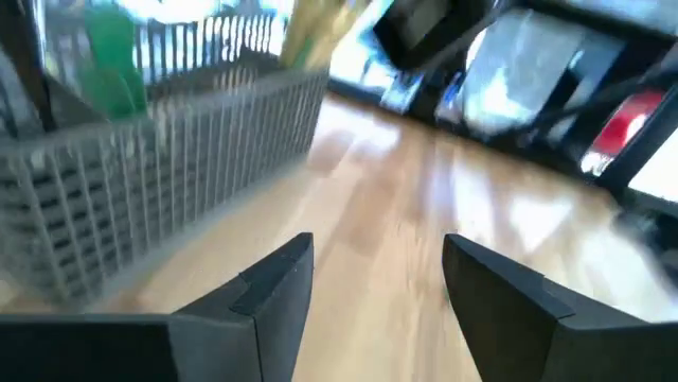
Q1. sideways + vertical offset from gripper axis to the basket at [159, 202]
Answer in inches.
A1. left by 5.7, down by 1.4

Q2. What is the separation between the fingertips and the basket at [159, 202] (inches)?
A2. 8.0

